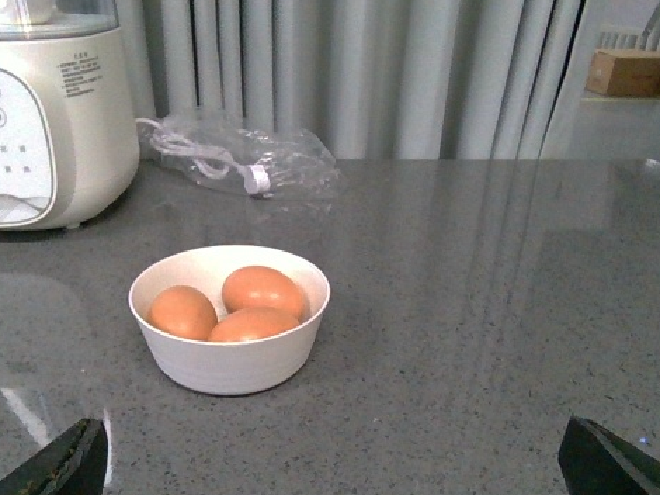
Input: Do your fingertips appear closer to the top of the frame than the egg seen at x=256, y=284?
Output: No
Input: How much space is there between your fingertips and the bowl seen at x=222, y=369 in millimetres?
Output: Approx. 200 mm
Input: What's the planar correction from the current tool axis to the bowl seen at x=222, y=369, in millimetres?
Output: 38 mm left and 106 mm down
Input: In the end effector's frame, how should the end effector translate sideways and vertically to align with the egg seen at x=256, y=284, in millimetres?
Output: 23 mm left and 93 mm down
